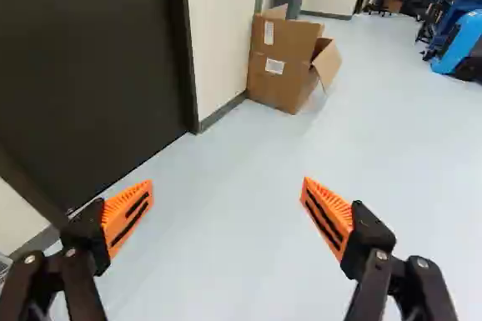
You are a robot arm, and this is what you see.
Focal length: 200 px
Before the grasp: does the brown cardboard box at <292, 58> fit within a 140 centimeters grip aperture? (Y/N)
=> Y
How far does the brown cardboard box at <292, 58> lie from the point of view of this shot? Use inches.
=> Looks like 57.0 inches.
